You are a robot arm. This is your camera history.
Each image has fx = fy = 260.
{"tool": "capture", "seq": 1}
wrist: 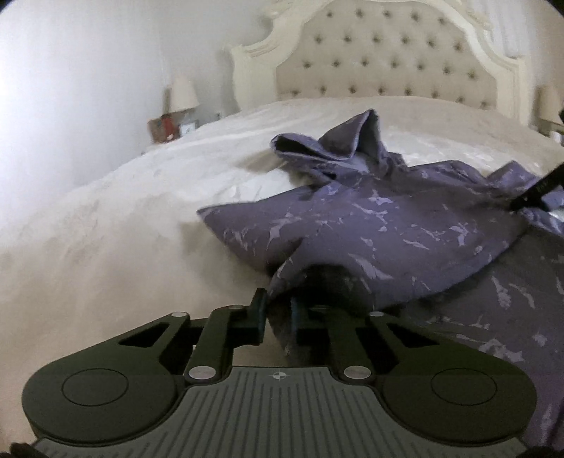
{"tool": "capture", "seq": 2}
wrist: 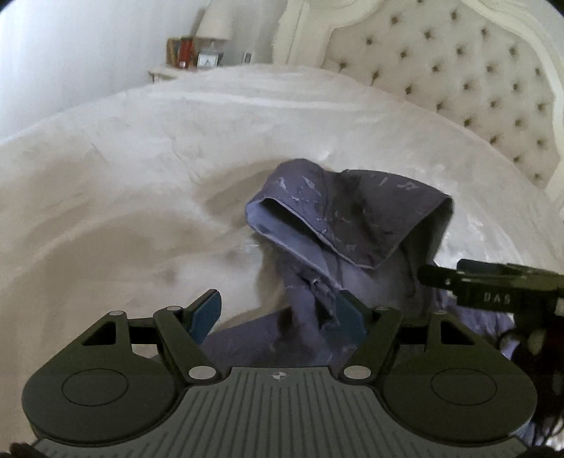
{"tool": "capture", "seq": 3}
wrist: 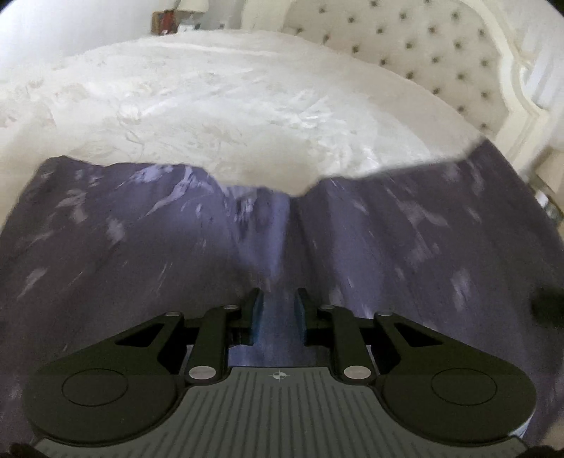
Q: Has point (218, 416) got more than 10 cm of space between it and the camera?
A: no
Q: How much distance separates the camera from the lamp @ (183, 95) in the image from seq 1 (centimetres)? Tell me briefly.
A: Depth: 147.1 cm.
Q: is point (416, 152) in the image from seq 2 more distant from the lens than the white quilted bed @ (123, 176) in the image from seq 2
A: yes
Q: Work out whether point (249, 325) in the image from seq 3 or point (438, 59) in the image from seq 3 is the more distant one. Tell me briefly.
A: The more distant is point (438, 59) in the image from seq 3.
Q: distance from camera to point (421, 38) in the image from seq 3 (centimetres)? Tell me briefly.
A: About 85.5 cm from the camera.
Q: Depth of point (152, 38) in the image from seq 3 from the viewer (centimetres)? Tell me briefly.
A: That's 50.3 cm.
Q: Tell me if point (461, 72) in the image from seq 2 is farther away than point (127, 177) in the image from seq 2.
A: yes
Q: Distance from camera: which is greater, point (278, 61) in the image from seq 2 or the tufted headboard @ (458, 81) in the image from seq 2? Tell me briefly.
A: I'd go with point (278, 61) in the image from seq 2.
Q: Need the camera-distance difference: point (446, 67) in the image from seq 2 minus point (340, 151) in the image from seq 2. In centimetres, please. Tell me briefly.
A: Something like 36.1 cm.
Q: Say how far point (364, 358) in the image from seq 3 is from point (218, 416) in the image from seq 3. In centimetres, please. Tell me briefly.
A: The distance is about 4.3 cm.
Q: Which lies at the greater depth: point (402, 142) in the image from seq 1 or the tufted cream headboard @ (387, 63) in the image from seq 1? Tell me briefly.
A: The tufted cream headboard @ (387, 63) in the image from seq 1 is deeper.
